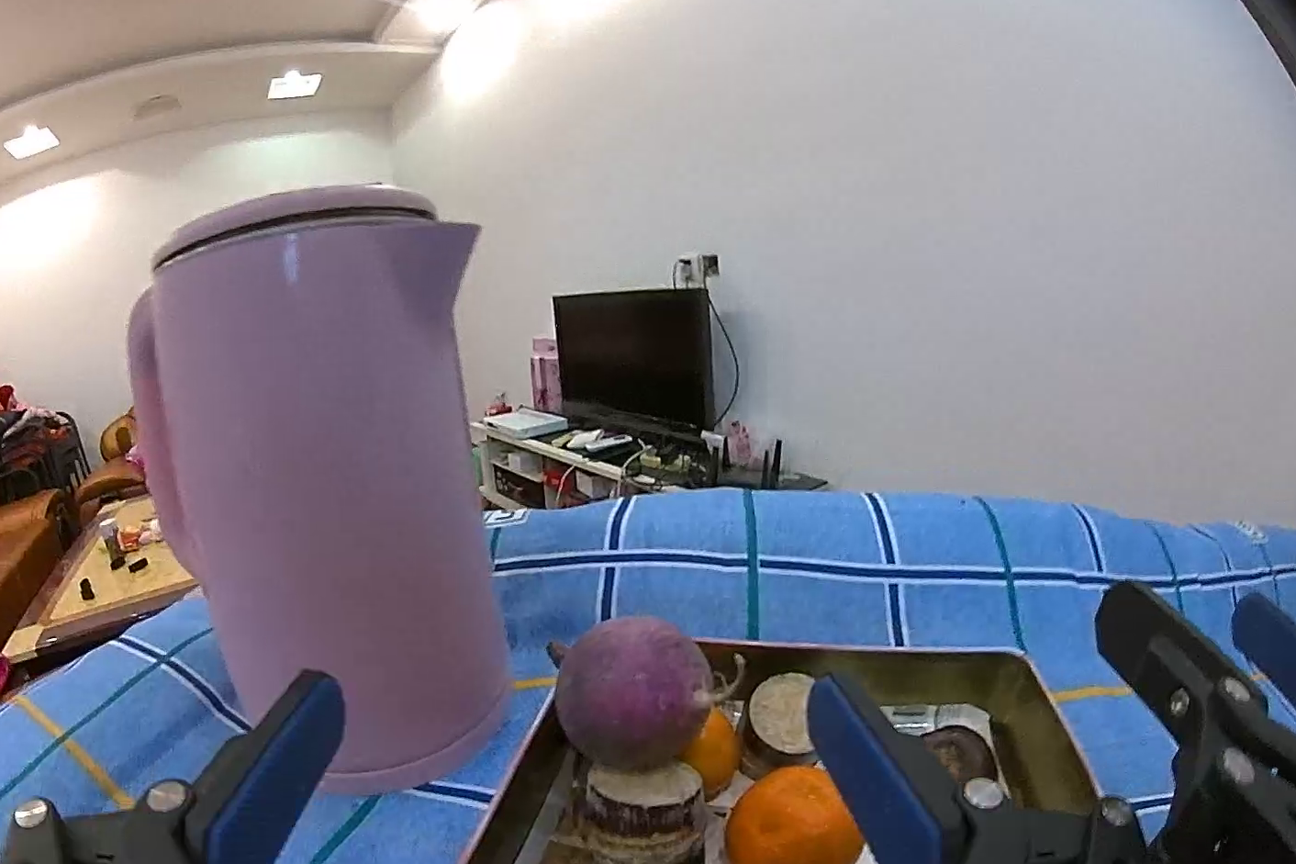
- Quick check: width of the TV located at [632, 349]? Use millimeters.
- It's about 481 mm across.
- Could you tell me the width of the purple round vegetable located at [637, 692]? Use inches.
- Approximately 1.9 in.
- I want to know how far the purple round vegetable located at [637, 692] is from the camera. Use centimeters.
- 15.3 cm.
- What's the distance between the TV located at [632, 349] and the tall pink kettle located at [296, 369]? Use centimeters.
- I get 179.6 cm.
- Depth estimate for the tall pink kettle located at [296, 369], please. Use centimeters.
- I'd say 15.4 cm.
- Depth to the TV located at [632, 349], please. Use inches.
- Roughly 72.8 in.
